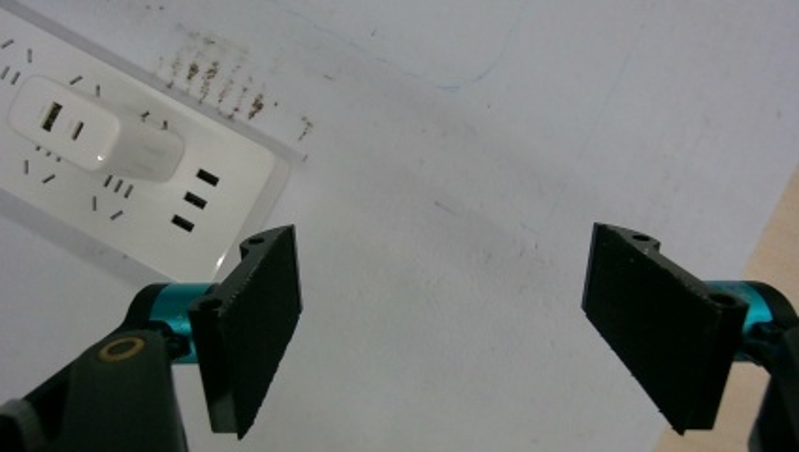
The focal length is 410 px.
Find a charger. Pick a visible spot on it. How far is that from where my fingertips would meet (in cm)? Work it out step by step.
Where the fingertips would meet: pixel (431, 249), depth ≈ 11.2 cm
Charger: pixel (100, 142), depth ≈ 16.9 cm
Ahead = object depth − fingertip depth = 16.9 − 11.2 = 5.7 cm
Right of the fingertips ≈ -13.3 cm
Down from the fingertips ≈ -4.1 cm
Total distance = √(ahead² + right² + down²) = √(5.7² + (-13.3)² + (-4.1)²) = 15.0 cm
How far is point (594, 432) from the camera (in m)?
0.242
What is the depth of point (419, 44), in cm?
25.1
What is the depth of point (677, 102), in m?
0.249
